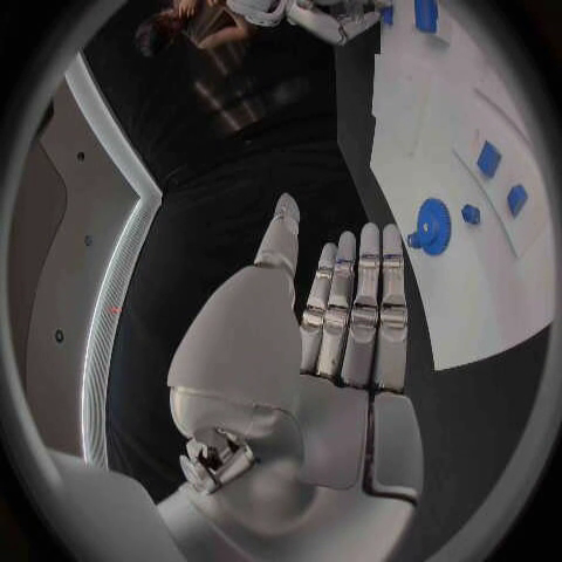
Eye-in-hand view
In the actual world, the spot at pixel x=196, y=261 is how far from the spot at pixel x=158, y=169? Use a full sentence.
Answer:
As the crow flies, the spot at pixel x=196, y=261 to the spot at pixel x=158, y=169 is 112.8 cm.
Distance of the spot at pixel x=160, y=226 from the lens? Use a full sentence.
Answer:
The range from the camera to the spot at pixel x=160, y=226 is 120.4 cm.
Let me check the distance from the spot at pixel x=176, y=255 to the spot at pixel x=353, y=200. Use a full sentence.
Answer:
Measured point to point, the spot at pixel x=176, y=255 and the spot at pixel x=353, y=200 are 118.3 cm apart.
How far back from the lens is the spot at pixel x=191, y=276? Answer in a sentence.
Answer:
The distance between the camera and the spot at pixel x=191, y=276 comes out to 88.1 cm.
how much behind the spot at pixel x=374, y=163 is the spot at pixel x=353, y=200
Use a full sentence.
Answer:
The spot at pixel x=353, y=200 is farther from the camera than the spot at pixel x=374, y=163 by 47.2 cm.
